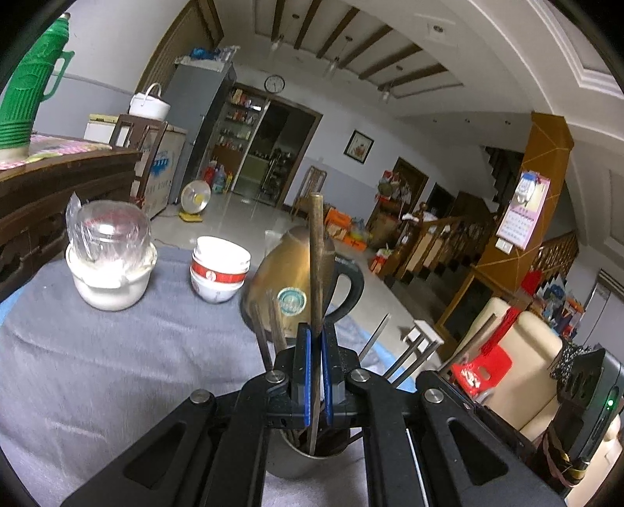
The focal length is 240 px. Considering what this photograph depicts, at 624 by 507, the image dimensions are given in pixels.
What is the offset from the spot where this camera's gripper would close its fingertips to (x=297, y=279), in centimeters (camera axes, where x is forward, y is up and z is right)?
(27.2, 1.4, -2.2)

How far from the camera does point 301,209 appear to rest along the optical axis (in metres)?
4.45

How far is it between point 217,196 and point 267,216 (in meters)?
0.90

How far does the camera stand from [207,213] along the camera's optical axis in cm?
269.9

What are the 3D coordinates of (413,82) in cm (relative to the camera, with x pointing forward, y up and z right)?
(238.2, 261.2, 144.8)

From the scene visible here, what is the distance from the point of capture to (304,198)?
14.374 feet

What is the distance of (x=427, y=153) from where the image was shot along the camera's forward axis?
14.691 feet

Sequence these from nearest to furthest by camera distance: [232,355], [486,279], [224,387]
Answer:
[224,387]
[232,355]
[486,279]

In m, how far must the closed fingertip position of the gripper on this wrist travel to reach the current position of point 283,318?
0.29

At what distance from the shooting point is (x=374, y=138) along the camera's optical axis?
13.804ft

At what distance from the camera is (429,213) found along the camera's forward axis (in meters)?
2.92

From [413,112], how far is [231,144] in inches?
133.59

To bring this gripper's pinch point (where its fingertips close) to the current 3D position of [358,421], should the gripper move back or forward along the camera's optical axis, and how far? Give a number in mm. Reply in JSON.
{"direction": "back", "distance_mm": 64}

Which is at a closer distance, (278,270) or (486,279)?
(278,270)

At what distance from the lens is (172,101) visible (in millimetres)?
1823

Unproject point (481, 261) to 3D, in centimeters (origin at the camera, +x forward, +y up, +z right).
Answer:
(180.4, 6.0, 157.4)

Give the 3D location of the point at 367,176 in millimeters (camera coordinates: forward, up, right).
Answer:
(4573, 1868, 1148)

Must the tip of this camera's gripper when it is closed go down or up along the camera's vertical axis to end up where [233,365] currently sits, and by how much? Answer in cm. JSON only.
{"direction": "down", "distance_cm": 12.1}

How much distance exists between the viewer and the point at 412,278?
3.12 meters

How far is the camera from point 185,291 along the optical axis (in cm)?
44.4

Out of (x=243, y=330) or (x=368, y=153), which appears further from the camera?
(x=368, y=153)

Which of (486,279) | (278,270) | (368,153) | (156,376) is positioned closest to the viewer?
(156,376)

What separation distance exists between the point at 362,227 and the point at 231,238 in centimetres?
295.1

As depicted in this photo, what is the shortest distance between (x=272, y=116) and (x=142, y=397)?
4939 mm

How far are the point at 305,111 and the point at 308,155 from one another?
89.1 cm

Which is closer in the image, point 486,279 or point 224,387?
point 224,387

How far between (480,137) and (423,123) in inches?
50.48
